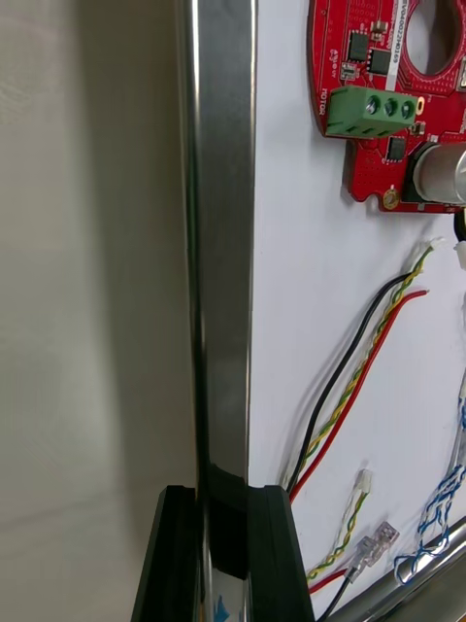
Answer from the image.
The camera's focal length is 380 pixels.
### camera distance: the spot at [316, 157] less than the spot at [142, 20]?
No.

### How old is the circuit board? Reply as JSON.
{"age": null, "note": "can't tell from the photo"}

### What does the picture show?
A black gripper is over a shiny metal edge, with a red circuit board and several coloured wires on a white surface to the right.

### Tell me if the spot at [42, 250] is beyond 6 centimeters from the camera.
Yes.

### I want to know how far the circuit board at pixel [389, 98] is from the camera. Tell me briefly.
About 12.2 centimeters.

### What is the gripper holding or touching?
Metal edge between jaws; contact unclear

